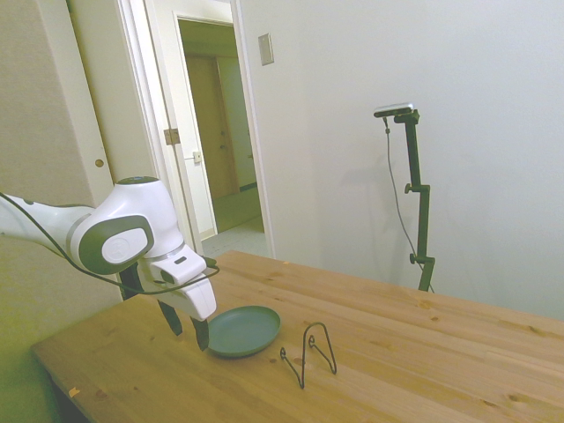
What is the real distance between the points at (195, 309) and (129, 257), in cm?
14.8
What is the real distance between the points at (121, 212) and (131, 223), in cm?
2.5
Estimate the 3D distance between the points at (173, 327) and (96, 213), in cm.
31.2
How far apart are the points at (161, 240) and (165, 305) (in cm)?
18.3
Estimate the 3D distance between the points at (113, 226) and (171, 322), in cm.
29.2
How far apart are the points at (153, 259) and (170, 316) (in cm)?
18.1
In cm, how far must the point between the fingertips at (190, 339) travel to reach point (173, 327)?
4.6
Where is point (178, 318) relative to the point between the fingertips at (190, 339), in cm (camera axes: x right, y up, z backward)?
-3.1, 3.8, -1.8
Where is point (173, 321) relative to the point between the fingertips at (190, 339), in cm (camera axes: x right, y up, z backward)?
-3.9, 3.5, -0.9
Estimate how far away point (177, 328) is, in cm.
72.9
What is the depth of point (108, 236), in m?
0.502
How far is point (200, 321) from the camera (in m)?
0.647
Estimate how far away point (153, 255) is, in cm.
59.0
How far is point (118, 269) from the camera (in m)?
0.526
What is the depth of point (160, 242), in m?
0.589
